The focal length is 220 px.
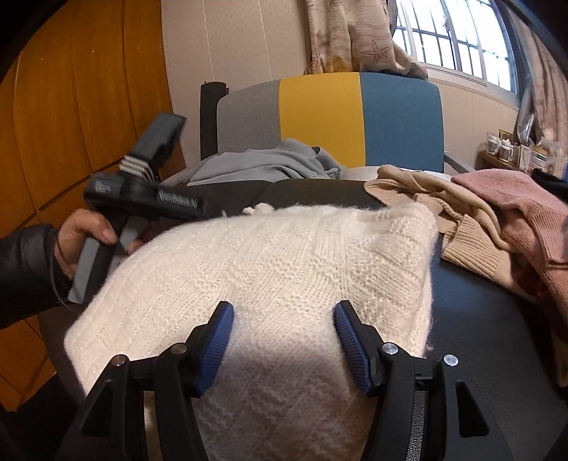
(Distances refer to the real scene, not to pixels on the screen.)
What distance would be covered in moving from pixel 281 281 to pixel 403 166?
92.0 centimetres

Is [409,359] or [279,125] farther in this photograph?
[279,125]

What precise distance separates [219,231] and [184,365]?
0.391ft

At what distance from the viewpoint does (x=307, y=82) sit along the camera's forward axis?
0.782 meters

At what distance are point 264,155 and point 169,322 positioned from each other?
0.823 m

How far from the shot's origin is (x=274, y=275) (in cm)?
13.0

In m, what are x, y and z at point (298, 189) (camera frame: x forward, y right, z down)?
(0.433, 0.032, -0.116)

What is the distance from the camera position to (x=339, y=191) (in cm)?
40.1

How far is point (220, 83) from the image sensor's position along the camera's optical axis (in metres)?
0.995

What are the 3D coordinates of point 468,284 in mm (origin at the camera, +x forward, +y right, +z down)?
(171, 203, 42)

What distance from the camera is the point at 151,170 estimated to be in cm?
17.0

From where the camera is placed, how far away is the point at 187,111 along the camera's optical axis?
1204 mm

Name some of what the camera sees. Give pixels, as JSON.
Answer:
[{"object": "black padded table", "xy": [490, 340]}]

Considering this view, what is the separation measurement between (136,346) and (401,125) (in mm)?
1033

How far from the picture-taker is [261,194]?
0.437 metres

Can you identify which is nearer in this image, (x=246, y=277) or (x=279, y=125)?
(x=246, y=277)

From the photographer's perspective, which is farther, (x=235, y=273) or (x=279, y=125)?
(x=279, y=125)

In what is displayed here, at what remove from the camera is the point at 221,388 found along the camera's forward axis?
0.263 feet
